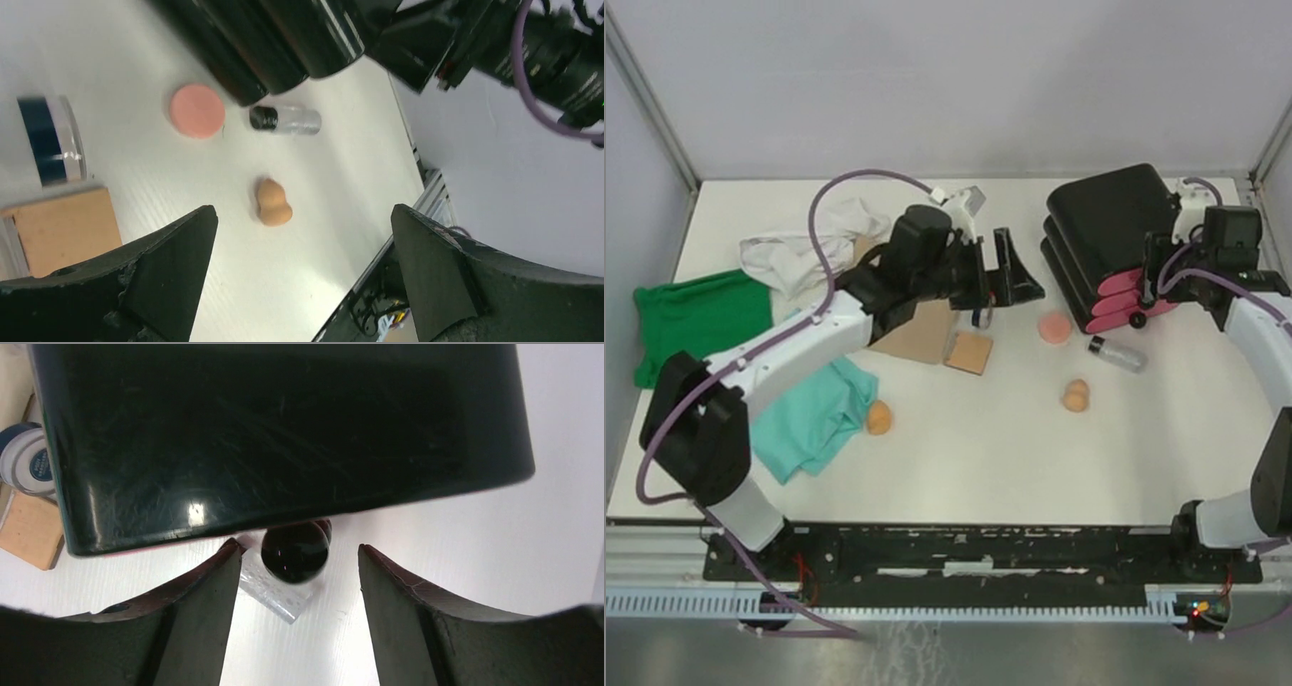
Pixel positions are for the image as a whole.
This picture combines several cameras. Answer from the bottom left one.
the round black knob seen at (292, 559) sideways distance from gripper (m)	left by 0.002
